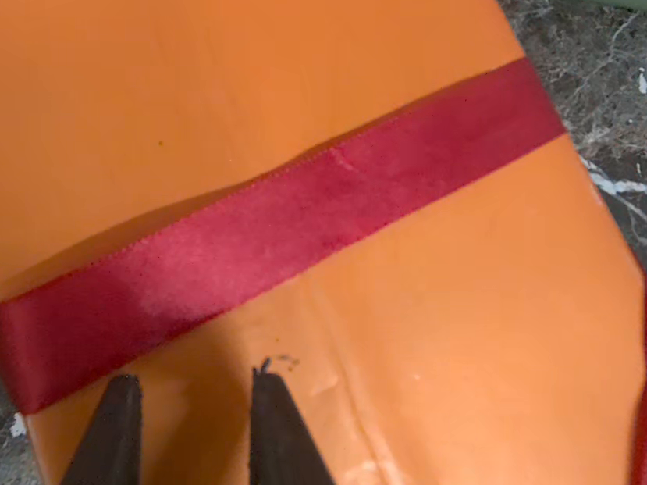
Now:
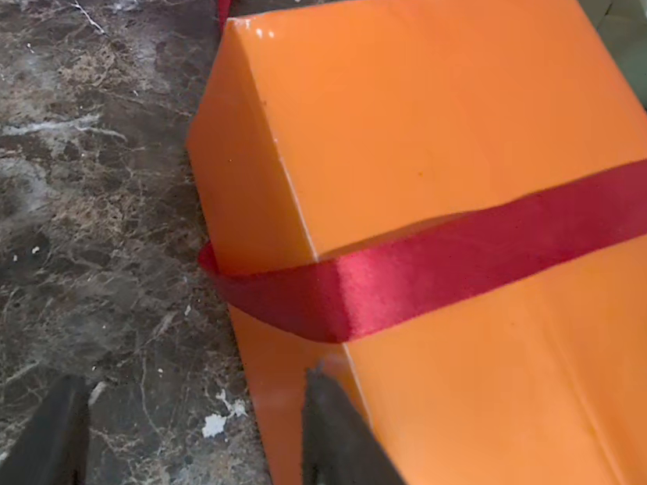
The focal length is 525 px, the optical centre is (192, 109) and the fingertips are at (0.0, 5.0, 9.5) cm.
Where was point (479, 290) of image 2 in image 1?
[232, 302]
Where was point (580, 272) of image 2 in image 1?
[387, 245]
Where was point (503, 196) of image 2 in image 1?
[282, 155]
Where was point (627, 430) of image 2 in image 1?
[430, 446]
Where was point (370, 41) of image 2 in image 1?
out of view
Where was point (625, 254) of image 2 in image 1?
[452, 209]
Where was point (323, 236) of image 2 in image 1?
[0, 262]
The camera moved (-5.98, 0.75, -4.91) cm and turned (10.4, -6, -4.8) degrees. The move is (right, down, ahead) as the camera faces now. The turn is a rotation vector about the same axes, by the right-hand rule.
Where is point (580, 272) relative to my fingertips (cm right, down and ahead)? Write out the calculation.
In image 1: (387, 245)
Lens distortion: small
With the camera's turn undone = (387, 245) rotated by (-10.4, 6, 4.8) degrees = (451, 383)
Disparity in x = 451 - 580 = -129 px
Pixels from centre = 451 - 192 = 259 px
Depth = (focal length × move right - pixels from centre × move ahead) / disparity = (525 × (-5.98) - 259 × (-4.91)) / (-129) = (-3139.5 - (-1271.69)) / (-129) = -1867.81 / (-129) = 14.5 cm
Right of the camera ≈ 10.7 cm
Down from the camera ≈ 4.2 cm
From the fingertips = (right, down, depth) - fingertips = (10.7, 4.2, 14.5) - (0.0, 5.0, 9.5) = (10.7, -0.8, 5.0) cm
Would the fingertips close on that exact spot? no
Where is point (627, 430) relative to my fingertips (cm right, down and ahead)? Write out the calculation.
In image 1: (430, 446)
Lens distortion: small
With the camera's turn undone = (430, 446) rotated by (-10.4, 6, 4.8) degrees = (505, 655)
Disparity in y = 655 - 430 = 225 px
Pixels from centre = 655 - 109 = 546 px
Depth = (focal length × move down - pixels from centre × move ahead) / disparity = (525 × 0.75 - 546 × (-4.91)) / 225 = (393.75 - (-2680.86)) / 225 = 3074.61 / 225 = 13.7 cm
Right of the camera ≈ 11.4 cm
Down from the camera ≈ 7.9 cm
From the fingertips = (right, down, depth) - fingertips = (11.4, 7.9, 13.7) - (0.0, 5.0, 9.5) = (11.4, 2.9, 4.2) cm
Would the fingertips close on that exact spot? no
